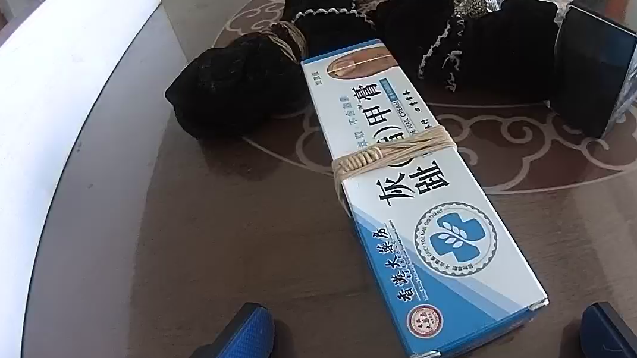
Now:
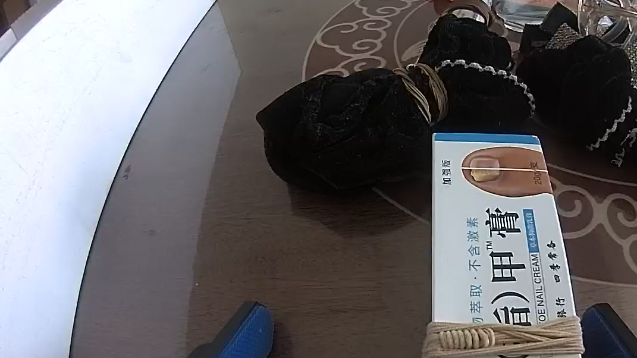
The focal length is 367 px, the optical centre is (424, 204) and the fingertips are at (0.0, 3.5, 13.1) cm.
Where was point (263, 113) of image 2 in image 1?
[170, 89]
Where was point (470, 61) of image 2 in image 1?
[316, 8]
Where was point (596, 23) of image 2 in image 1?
out of view
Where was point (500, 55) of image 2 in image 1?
out of view
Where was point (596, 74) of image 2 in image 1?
[412, 10]
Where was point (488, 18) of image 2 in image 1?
out of view
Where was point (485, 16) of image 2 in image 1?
out of view
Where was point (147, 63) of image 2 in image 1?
[97, 62]
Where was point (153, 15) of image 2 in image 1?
[101, 23]
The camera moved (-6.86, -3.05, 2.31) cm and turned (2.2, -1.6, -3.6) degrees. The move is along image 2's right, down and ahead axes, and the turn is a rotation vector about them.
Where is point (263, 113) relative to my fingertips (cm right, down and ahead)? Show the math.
In image 1: (170, 89)
Lens distortion: too large to triangulate
Depth by eye ≈ 13.7 cm
Right of the camera ≈ -6.6 cm
Down from the camera ≈ -3.7 cm
From the fingertips = (right, down, depth) - fingertips = (-6.6, -3.7, 13.7) - (0.0, 3.5, 13.1) = (-6.6, -7.2, 0.6) cm
Between the fingers? no
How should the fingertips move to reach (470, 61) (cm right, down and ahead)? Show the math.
In image 1: (316, 8)
Lens distortion: too large to triangulate
Depth by eye ≈ 14.2 cm
Right of the camera ≈ 1.9 cm
Down from the camera ≈ -5.9 cm
From the fingertips = (right, down, depth) - fingertips = (1.9, -5.9, 14.2) - (0.0, 3.5, 13.1) = (1.9, -9.4, 1.1) cm
Between the fingers? no
